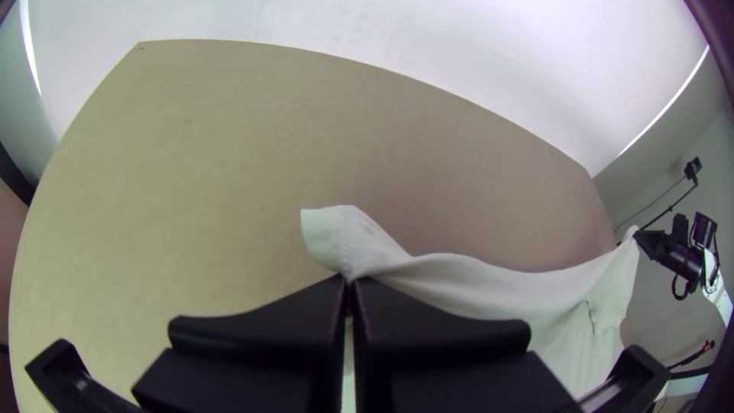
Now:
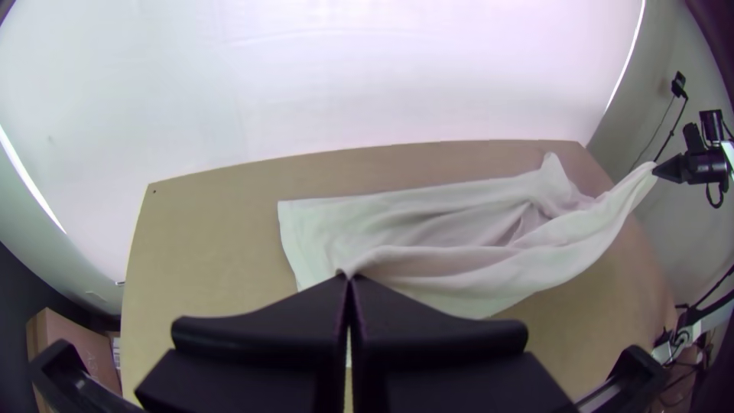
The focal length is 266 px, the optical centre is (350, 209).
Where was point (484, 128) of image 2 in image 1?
[508, 108]
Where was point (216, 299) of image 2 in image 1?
[155, 159]
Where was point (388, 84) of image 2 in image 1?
[432, 16]
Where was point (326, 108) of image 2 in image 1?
[360, 14]
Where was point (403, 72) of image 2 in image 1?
[452, 11]
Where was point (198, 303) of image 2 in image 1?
[132, 160]
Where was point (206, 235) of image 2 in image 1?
[177, 92]
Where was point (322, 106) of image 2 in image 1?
[357, 10]
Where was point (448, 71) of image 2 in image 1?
[496, 32]
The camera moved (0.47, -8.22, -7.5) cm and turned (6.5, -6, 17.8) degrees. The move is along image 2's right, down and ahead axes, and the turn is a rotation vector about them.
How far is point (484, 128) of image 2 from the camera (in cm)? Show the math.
Same point in image 1: (508, 108)
Lens distortion: too large to triangulate
Estimated depth ≈ 54.8 cm
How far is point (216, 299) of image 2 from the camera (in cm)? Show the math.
Same point in image 1: (155, 159)
Lens distortion: too large to triangulate
Estimated depth ≈ 29.0 cm
